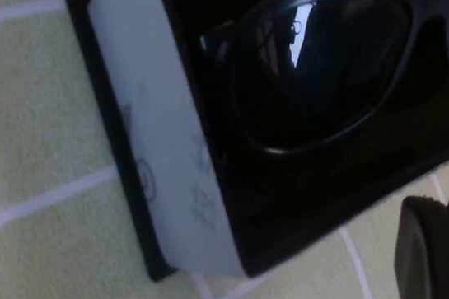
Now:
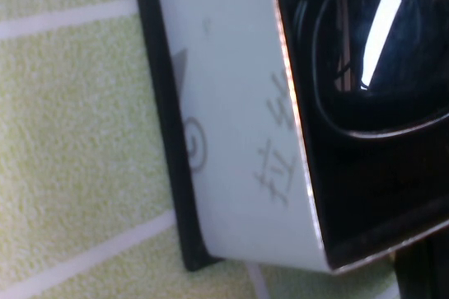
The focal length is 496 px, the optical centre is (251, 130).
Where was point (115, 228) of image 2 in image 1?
[51, 181]
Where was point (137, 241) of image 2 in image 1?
[70, 192]
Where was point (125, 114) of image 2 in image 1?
[59, 89]
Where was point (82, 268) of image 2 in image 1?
[23, 212]
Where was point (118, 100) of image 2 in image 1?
[52, 78]
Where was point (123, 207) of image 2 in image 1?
[58, 165]
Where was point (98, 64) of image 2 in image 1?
[35, 49]
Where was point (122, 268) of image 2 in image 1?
[57, 213]
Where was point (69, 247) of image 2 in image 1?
[11, 195]
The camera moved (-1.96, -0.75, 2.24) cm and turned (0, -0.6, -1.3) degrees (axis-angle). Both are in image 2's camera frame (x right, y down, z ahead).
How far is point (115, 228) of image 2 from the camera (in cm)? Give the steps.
Match in image 1: (51, 181)
Lens distortion: small
With the camera's turn undone = (51, 181) rotated by (0, 0.6, 1.3) degrees = (56, 176)
Parallax in x = 56 - 115 = -59 px
Pixels from centre = 56 - 251 = -195 px
Depth = (focal length * move right - pixels from centre * move ahead) / parallax = (496 * (-1.96) - (-195) * 2.24) / (-59) = (-972.16 - (-436.8)) / (-59) = -535.36 / (-59) = 9.1 cm
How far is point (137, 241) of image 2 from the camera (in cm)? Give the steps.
Match in image 1: (70, 192)
Lens distortion: small
With the camera's turn undone = (70, 192) rotated by (0, 0.6, 1.3) degrees = (75, 188)
Parallax in x = 75 - 137 = -62 px
Pixels from centre = 75 - 251 = -176 px
Depth = (focal length * move right - pixels from centre * move ahead) / parallax = (496 * (-1.96) - (-176) * 2.24) / (-62) = (-972.16 - (-394.24)) / (-62) = -577.92 / (-62) = 9.3 cm
